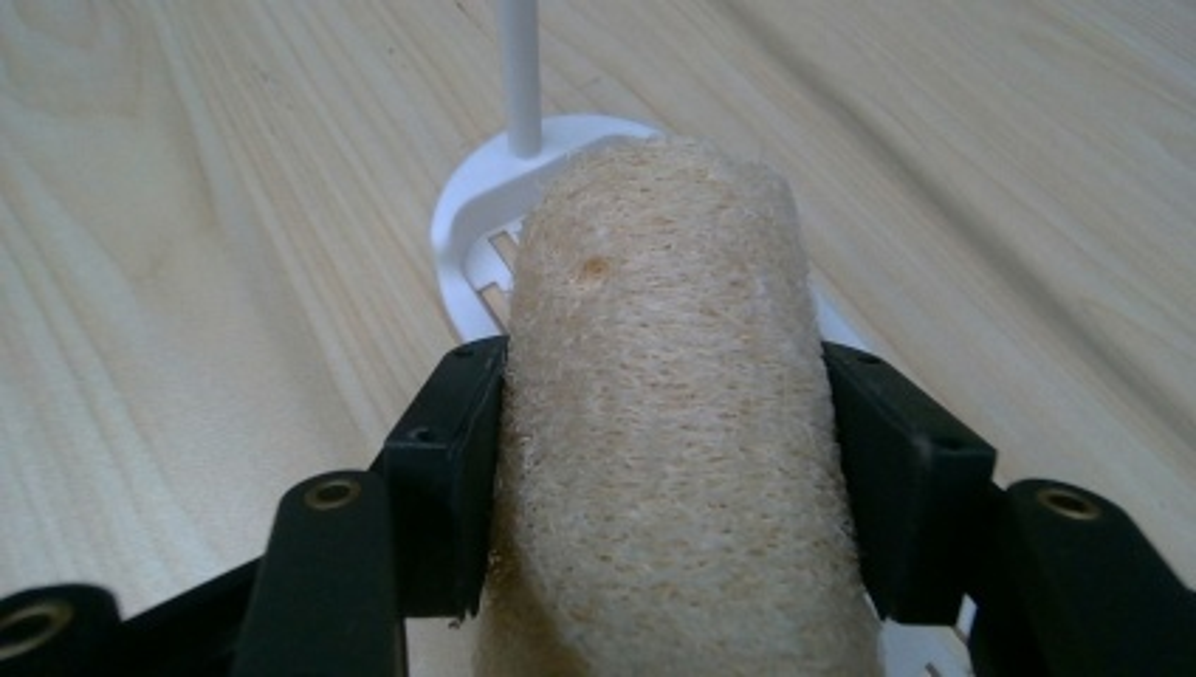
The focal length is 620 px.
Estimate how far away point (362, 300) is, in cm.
14.0
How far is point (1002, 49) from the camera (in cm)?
19.1
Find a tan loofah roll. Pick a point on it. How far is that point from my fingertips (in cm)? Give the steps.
Where the fingertips would meet: pixel (645, 373), depth ≈ 11.2 cm
Tan loofah roll: pixel (675, 559), depth ≈ 6.5 cm
Forward = object depth − fingertip depth = 6.5 − 11.2 = -4.7 cm
Right of the fingertips ≈ 0.0 cm
Down from the fingertips ≈ 1.7 cm
Distance = √(forward² + right² + down²) = √((-4.7)² + 0.0² + 1.7²) = 5.0 cm
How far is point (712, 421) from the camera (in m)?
0.07
